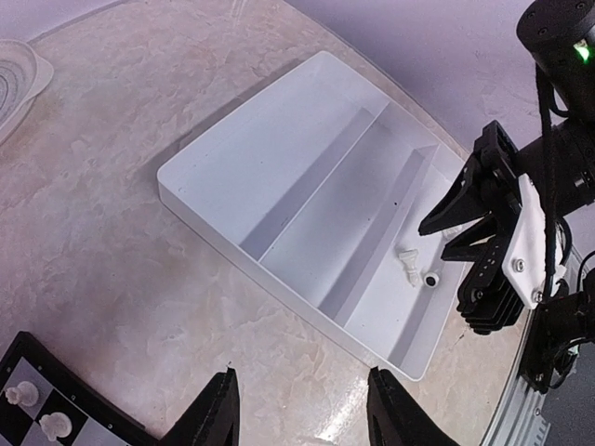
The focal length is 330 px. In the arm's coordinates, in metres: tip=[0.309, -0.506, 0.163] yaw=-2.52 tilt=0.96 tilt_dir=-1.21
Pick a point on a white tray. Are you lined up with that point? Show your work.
White tray: pixel (319, 177)
Where the gripper would land if lowered vertically: (233, 379)
Gap right in the picture ≈ 0.075 m
Gap up in the picture ≈ 0.189 m
Picture right, in the arm's axes = (cos(yaw), sin(yaw)) = (cos(-2.52), sin(-2.52)) = (-0.813, -0.582)
Picture up, in the arm's axes = (-sin(yaw), cos(yaw)) = (0.582, -0.813)
Move = gap right * picture right + gap up * picture up = 0.075 * (-0.813, -0.582) + 0.189 * (0.582, -0.813) = (0.049, -0.197) m
Target = tip + move = (0.309, -0.506) + (0.049, -0.197) = (0.358, -0.703) m
Length of the move = sqrt(0.049^2 + (-0.197)^2) = 0.203 m
Lined up (within 0.02 m)? 0.203 >= 0.02, so no
